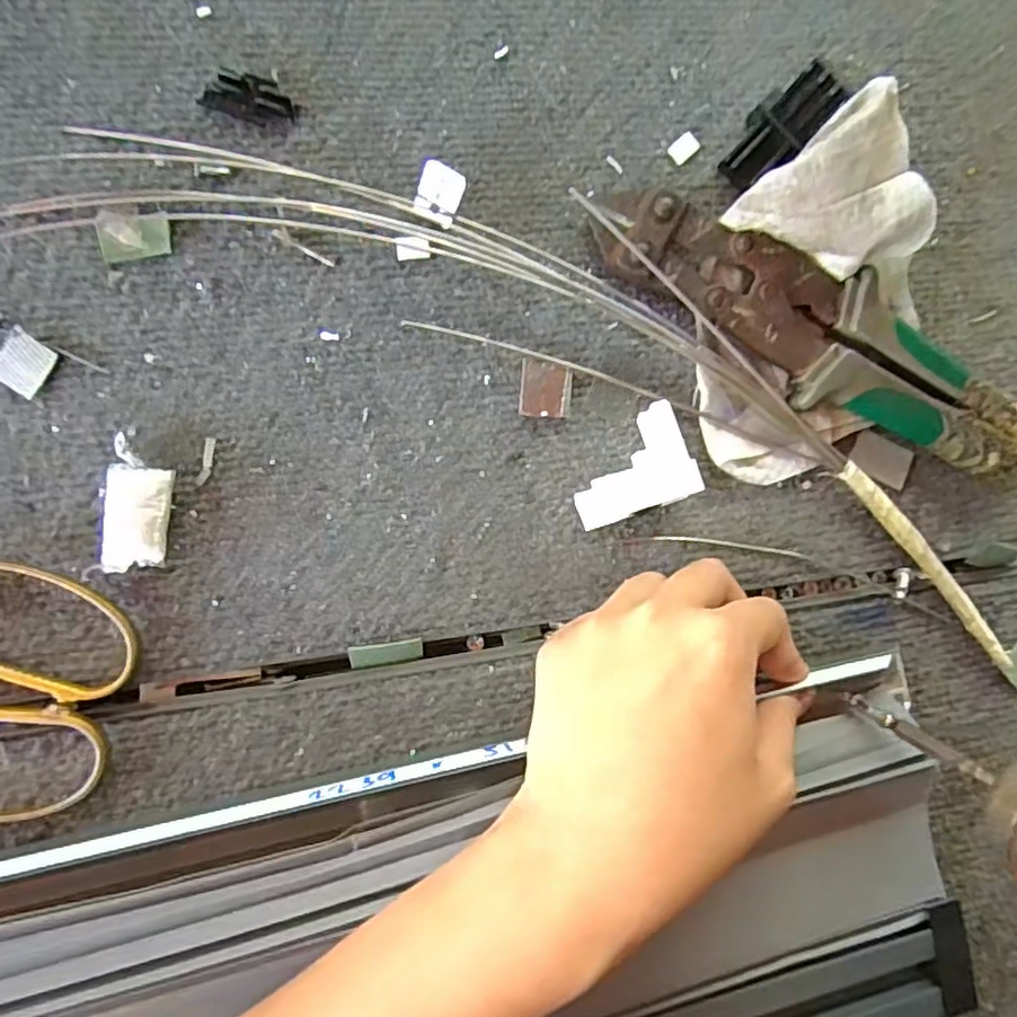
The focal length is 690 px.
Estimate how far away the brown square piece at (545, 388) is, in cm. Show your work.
Endpoints: (534, 359), (534, 418)
Physical span ≈ 2.3 cm
Span in pixels = 418 − 359 = 59 px
Depth = focal length × physical span ÷ span in pixels = 690 × 2.3 ÷ 59 = 26.9 cm
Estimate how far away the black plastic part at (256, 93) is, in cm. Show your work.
Endpoints: (206, 87), (300, 113)
Physical span ≈ 3.7 cm
Span in pixels = √((300 − 206)² + (113 − 87)²) = 98 px
Depth = focal length × physical span ÷ span in pixels = 690 × 3.7 ÷ 98 = 26.1 cm
